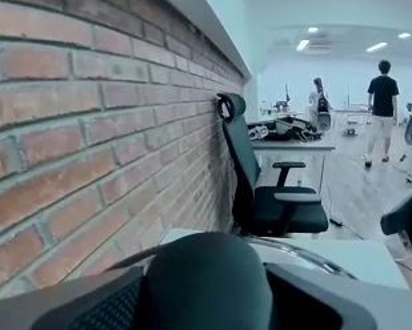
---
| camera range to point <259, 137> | 170 cm. |
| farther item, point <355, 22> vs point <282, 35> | Point <282, 35>. |
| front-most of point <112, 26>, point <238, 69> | Point <112, 26>. |
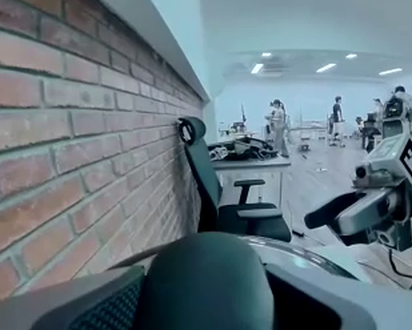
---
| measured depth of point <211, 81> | 276 cm. |
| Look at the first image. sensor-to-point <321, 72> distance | 489 cm. |
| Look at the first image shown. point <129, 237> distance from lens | 42 cm. |
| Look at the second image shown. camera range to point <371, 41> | 233 cm. |
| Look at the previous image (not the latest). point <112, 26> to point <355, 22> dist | 313 cm. |
